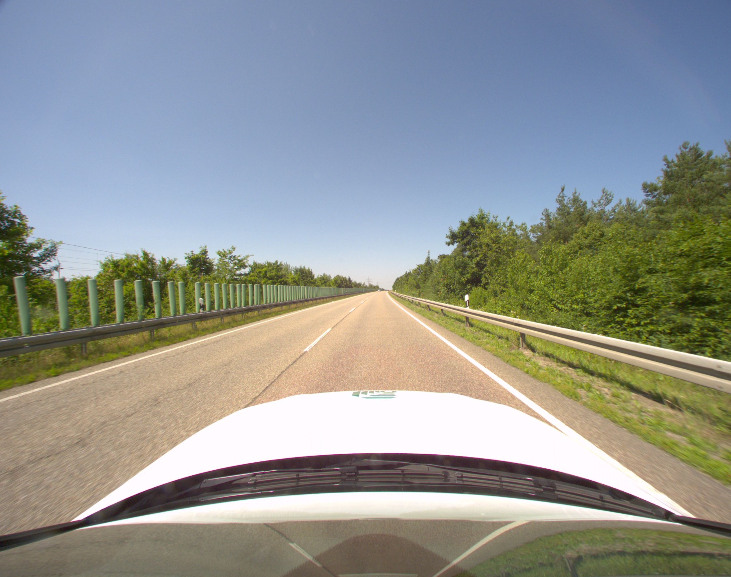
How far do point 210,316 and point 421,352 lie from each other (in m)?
9.22

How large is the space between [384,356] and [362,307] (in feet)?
53.1

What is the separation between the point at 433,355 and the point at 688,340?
5.68 m

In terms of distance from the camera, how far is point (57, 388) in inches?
174

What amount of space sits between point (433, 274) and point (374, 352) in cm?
2618

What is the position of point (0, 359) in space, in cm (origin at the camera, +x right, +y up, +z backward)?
(-710, -138, -524)

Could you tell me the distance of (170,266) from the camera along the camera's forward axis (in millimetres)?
22454

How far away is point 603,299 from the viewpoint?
24.7ft

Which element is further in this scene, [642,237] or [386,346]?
[642,237]

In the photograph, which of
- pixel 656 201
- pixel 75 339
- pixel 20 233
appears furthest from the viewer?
pixel 656 201

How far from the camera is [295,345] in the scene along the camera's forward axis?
7.46 meters

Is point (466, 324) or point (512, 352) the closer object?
point (512, 352)

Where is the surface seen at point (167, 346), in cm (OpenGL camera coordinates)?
(-582, -167, -784)

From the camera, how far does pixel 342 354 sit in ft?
21.0

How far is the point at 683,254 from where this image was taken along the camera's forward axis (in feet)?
24.5

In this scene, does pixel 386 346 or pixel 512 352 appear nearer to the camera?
pixel 512 352

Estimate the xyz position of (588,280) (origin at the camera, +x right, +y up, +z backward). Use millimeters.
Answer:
(7823, 217, -9805)

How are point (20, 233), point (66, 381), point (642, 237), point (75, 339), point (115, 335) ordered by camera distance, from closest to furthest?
point (66, 381), point (75, 339), point (115, 335), point (642, 237), point (20, 233)

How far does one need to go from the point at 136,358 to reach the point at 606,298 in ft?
41.9

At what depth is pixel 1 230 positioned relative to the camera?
13076mm

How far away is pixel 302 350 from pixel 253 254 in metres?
30.6

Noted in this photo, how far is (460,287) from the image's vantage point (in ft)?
78.4

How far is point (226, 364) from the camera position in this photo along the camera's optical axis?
5727 mm
